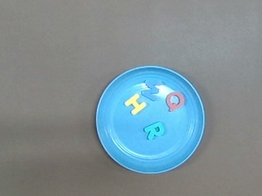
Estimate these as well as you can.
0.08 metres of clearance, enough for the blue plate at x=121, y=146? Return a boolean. false
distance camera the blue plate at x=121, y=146 25.3 inches
